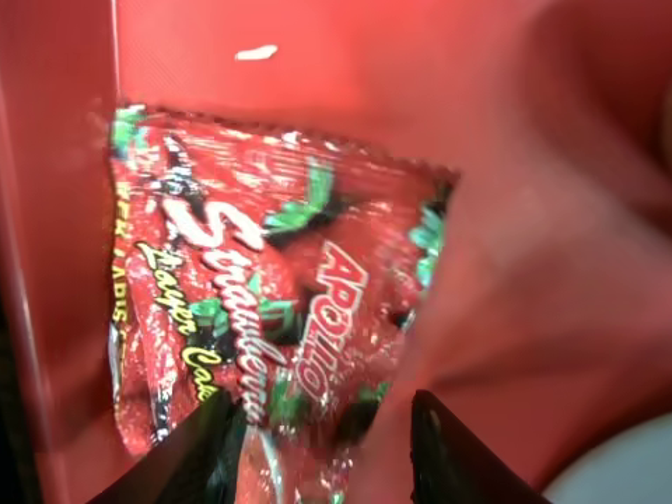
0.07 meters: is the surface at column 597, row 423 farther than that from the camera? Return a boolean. True
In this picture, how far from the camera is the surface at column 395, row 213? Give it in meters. 0.084 meters.
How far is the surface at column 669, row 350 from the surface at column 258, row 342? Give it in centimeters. 9.6 centimeters.
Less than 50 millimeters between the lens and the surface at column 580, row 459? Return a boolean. False
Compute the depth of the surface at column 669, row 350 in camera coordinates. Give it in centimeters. 10.7 centimeters.
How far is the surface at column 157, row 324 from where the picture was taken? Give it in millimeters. 88 millimeters.
